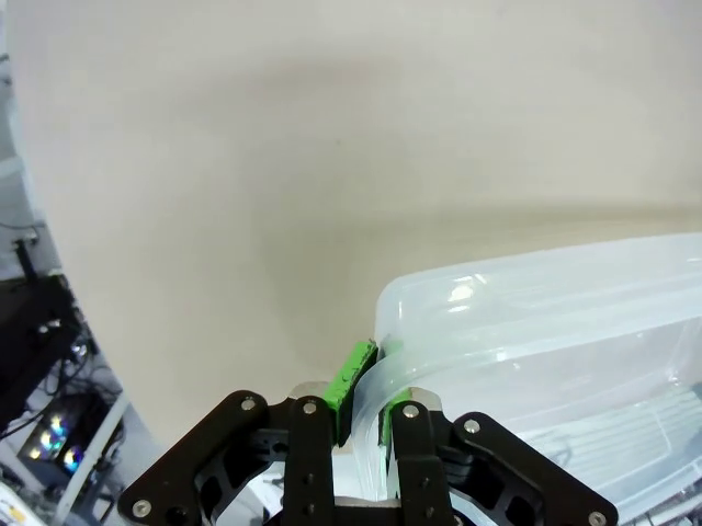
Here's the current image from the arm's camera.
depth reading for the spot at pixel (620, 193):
9 inches
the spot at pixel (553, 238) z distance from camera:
9 inches
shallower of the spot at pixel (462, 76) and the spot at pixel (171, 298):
the spot at pixel (462, 76)
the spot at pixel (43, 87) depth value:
8 inches
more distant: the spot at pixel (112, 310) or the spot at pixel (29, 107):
the spot at pixel (112, 310)
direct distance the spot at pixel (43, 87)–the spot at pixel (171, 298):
7 inches
